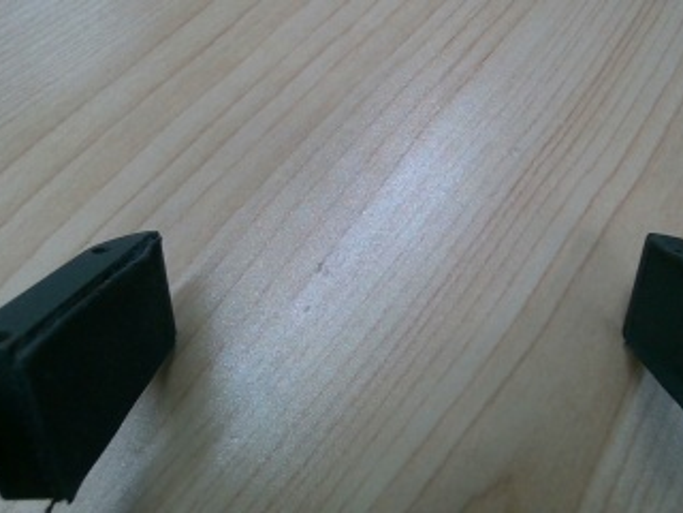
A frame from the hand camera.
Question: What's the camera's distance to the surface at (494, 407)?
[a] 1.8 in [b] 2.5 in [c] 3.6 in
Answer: c

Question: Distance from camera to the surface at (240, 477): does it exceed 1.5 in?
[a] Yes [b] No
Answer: a

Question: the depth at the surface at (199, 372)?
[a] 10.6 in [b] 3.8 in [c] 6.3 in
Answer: b

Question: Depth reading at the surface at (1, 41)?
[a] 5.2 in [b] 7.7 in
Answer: a

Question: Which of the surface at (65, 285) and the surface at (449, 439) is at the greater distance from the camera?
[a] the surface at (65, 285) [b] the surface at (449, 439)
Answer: b

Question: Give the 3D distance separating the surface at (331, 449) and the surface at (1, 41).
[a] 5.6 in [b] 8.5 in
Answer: a

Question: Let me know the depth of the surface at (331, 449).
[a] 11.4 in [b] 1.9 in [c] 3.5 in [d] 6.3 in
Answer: c

